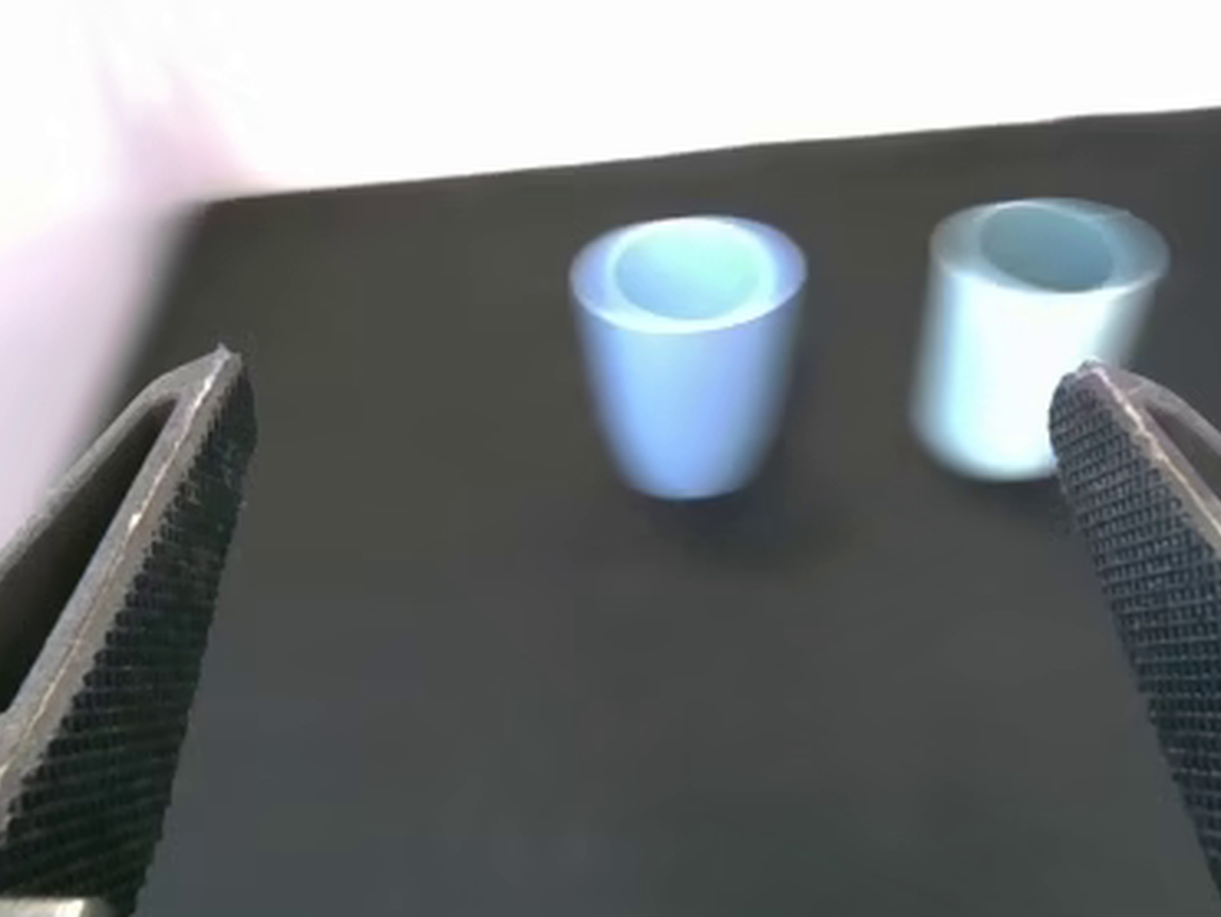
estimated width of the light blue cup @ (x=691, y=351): 3 in
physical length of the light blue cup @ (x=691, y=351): 5 in
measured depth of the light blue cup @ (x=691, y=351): 16 in
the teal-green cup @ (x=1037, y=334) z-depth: 16 in
